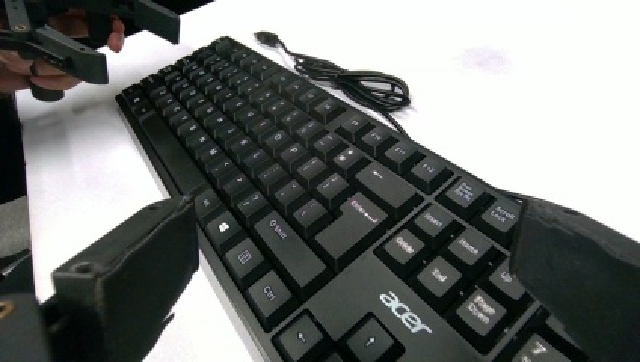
depth to the spot at 506,77 (inches): 9.4
more remote of the spot at 423,275 and the spot at 293,216: spot at 293,216
the spot at 565,246 depth (from camera) (inches): 2.8
the spot at 415,243 depth estimate (inches): 5.6
3D dist the spot at 423,275 to the spot at 565,246 (inches): 2.6
the spot at 283,240 z-depth (inches): 6.3
